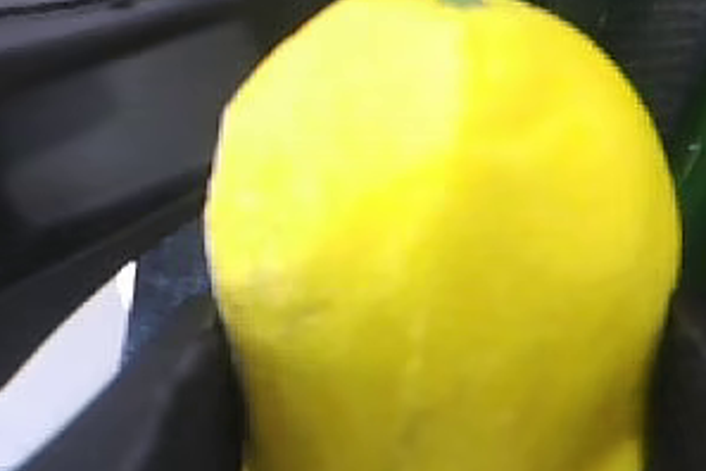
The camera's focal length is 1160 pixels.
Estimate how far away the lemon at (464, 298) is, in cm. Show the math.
Actual size ≈ 4.3 cm
Edge pixels: (230, 334), (676, 267)
Apparent size = √((676 − 230)² + (334 − 267)²) = 451 px
Depth = focal length × actual size ÷ apparent size = 1160 × 4.3 ÷ 451 = 11.1 cm
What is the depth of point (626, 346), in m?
0.108
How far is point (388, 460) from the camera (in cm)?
10.7
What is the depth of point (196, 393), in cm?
9.9
